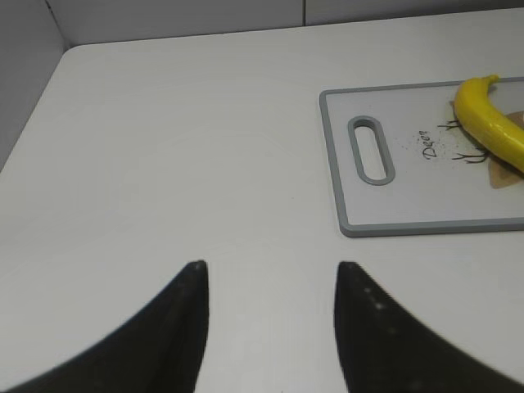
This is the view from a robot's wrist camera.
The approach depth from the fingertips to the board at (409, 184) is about 29.5 centimeters.
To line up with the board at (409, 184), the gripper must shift right.
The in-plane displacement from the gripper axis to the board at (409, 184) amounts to 14.8 centimeters right and 7.5 centimeters down.
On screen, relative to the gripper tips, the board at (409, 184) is higher.
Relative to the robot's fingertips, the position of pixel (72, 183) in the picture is higher.
